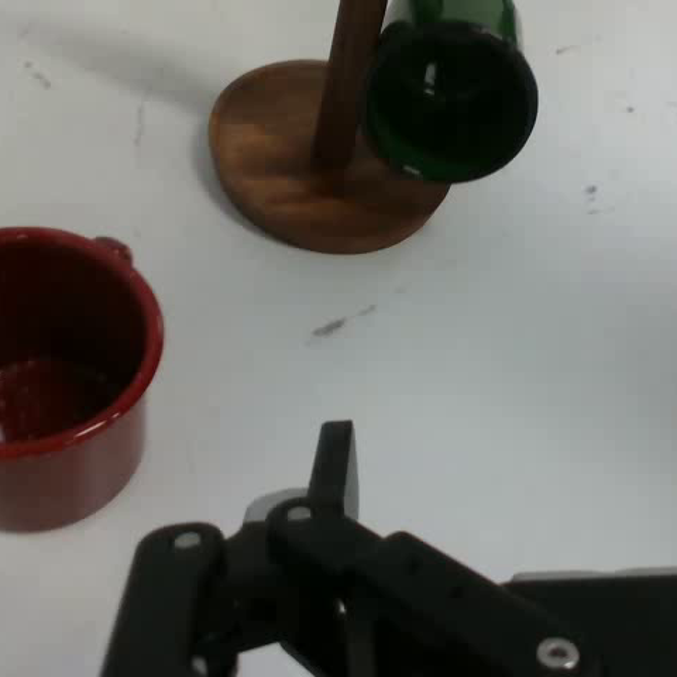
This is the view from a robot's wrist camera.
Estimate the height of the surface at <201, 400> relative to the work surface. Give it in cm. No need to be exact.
about 0 cm
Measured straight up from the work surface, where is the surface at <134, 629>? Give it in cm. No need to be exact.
about 26 cm
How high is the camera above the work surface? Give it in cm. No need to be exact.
about 38 cm
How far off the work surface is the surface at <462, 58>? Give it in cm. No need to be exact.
about 7 cm
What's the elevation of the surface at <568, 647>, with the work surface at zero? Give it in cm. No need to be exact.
about 29 cm
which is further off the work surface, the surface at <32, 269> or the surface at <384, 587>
the surface at <384, 587>
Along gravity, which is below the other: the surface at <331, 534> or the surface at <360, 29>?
the surface at <360, 29>
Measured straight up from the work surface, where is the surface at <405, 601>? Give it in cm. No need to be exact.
about 27 cm
